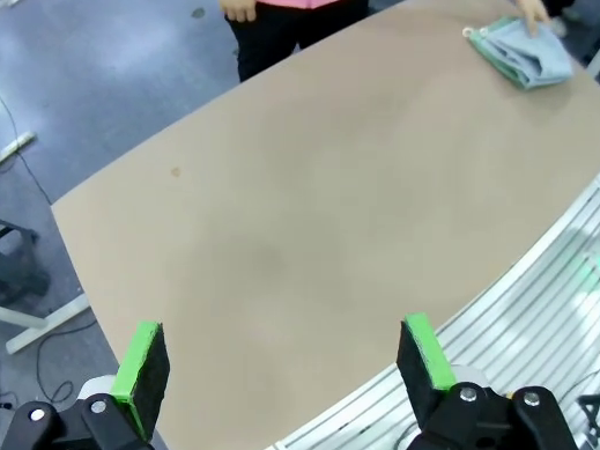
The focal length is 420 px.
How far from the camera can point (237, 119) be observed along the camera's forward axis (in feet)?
2.59

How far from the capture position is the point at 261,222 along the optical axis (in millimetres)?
716

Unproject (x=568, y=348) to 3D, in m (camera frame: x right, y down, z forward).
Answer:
(0.572, 0.266, 0.741)

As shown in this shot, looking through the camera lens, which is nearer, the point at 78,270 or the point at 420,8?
the point at 78,270

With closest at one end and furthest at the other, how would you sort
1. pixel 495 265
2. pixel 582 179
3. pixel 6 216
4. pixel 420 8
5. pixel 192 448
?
pixel 192 448, pixel 495 265, pixel 582 179, pixel 420 8, pixel 6 216

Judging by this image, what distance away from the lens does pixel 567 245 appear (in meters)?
0.82

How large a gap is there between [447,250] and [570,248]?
0.38 m

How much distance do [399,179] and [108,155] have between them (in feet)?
5.03

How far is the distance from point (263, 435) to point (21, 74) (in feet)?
8.26

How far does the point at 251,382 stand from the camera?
626 millimetres

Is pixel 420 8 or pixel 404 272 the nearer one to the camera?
pixel 404 272

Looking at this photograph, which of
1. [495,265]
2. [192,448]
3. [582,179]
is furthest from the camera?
[582,179]

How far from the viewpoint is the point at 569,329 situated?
0.76 metres

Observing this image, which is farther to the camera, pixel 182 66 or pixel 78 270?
pixel 182 66

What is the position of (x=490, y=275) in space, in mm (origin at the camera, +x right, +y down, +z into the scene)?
(327, 88, 668)

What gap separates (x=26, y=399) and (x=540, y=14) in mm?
2241

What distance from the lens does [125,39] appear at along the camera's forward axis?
2.06 m

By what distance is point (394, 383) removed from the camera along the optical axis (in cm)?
74.3

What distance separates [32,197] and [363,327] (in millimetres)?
1802

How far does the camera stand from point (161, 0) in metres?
2.17

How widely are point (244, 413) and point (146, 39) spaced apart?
2096 millimetres

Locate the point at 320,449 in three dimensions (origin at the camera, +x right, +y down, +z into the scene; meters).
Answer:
(0.042, 0.418, 0.707)

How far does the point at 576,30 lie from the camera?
6.603 feet
